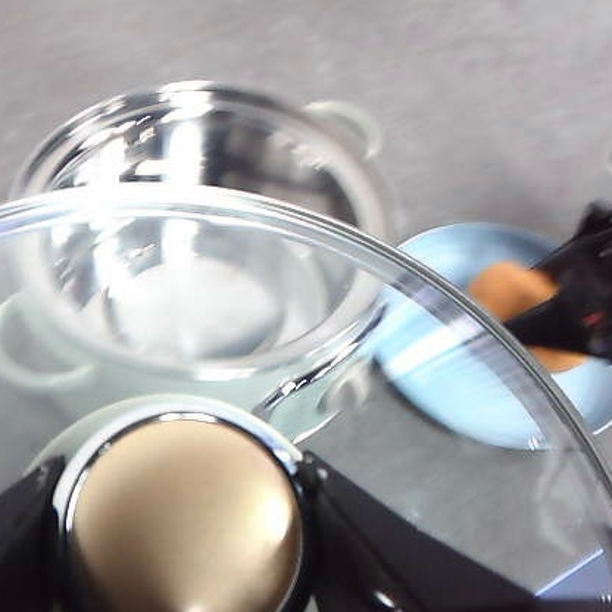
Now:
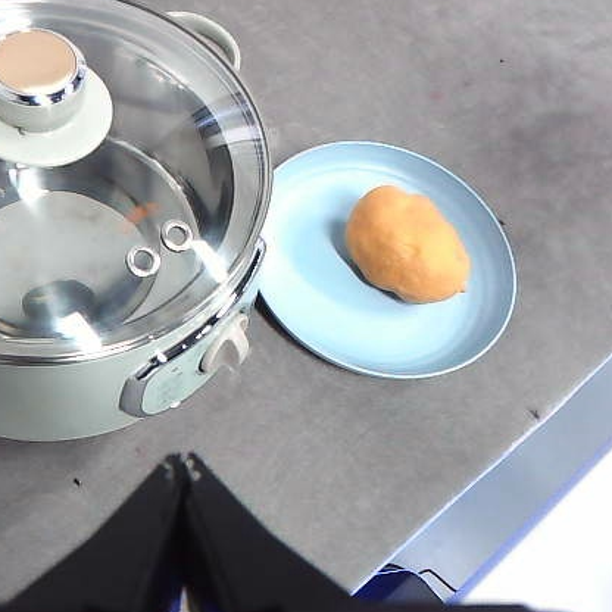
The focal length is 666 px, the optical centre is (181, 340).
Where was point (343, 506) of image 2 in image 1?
hidden
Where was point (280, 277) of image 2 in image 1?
[398, 343]
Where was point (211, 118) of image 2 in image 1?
[345, 193]
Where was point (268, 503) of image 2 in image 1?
hidden
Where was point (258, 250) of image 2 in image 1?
[380, 305]
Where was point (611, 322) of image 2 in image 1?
out of view
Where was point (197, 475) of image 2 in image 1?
on the gripper
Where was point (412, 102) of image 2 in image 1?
[539, 196]
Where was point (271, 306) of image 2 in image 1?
[388, 368]
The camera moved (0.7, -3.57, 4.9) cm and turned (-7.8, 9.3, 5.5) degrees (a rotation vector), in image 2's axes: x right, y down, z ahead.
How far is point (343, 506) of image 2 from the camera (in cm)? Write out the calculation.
Same point in image 1: hidden, so can't triangulate
Depth by eye ≈ 42.7 cm
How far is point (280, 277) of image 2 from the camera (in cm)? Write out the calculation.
Same point in image 1: (398, 343)
Lens distortion: small
Corrected for the turn = (398, 343) rotated by (7.8, -9.3, -5.5) degrees = (280, 238)
Disparity in y = 238 - 277 = -39 px
Pixels from centre = 238 - 340 = -102 px
Depth = (focal length × move down - pixels from centre × move ahead) / disparity = (666 × (-3.57) - (-102) × 4.9) / (-39) = (-2377.62 - (-499.8)) / (-39) = -1877.82 / (-39) = 48.1 cm
